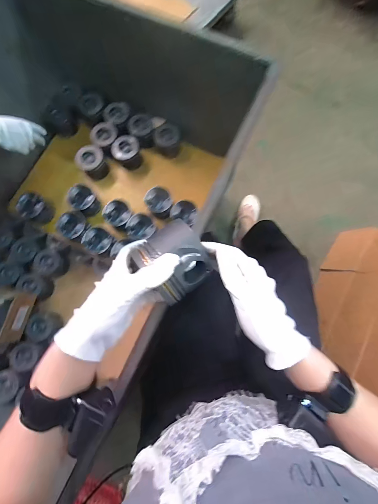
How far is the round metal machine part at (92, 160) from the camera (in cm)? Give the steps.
Opposite edges: (85, 146), (99, 180)
Physical span ≈ 13.0 cm
Apparent span = sqrt((99 - 85)^2 + (180 - 146)^2) = 37 px
Focal length ≈ 240 px
Distance from the camera = focal length * physical span / apparent span = 240 * 13.0 / 37 = 84.3 cm
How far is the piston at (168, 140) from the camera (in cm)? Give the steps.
Opposite edges: (167, 122), (167, 157)
Physical span ≈ 12.5 cm
Apparent span = 157 - 122 = 35 px
Distance from the camera = focal length * physical span / apparent span = 240 * 12.5 / 35 = 85.7 cm
